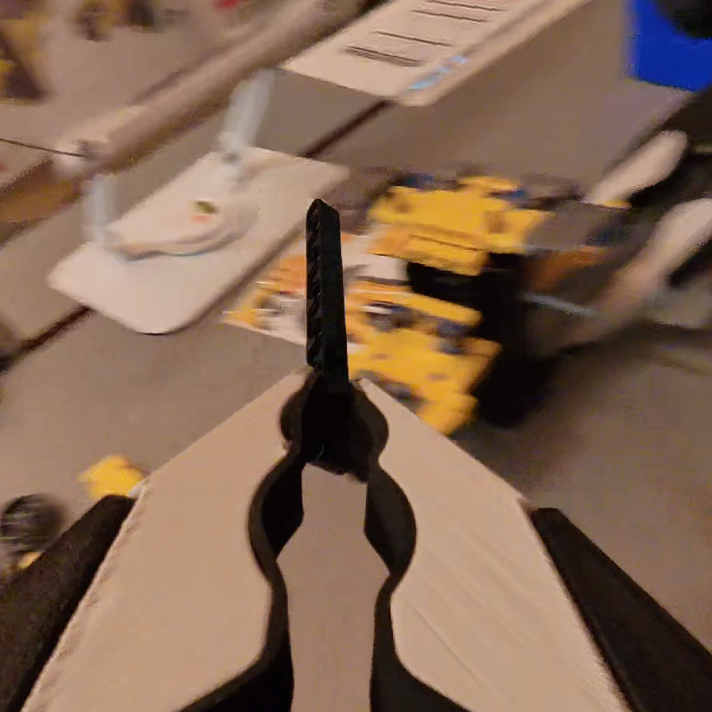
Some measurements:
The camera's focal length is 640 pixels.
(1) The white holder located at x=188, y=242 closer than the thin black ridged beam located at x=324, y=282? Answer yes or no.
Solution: No.
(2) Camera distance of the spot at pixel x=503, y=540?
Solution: The camera is 0.087m from the spot at pixel x=503, y=540.
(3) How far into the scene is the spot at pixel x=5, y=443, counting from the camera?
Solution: 0.418m.
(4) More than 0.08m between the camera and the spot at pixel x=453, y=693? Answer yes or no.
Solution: No.
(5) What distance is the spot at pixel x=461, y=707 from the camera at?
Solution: Estimated at 0.063m.
